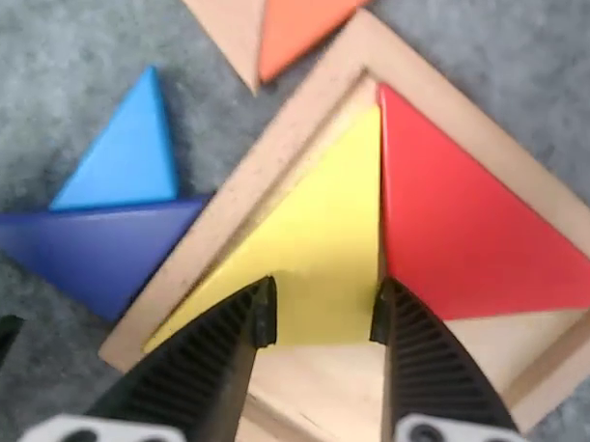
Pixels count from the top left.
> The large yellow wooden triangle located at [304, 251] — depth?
13.1 centimetres
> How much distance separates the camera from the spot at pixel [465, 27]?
12.3 centimetres
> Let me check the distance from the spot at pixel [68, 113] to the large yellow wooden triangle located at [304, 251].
8.1 centimetres
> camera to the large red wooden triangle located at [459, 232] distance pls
12.6 centimetres
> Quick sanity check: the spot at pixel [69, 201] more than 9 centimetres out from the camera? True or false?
true
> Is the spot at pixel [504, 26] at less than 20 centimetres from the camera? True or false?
true
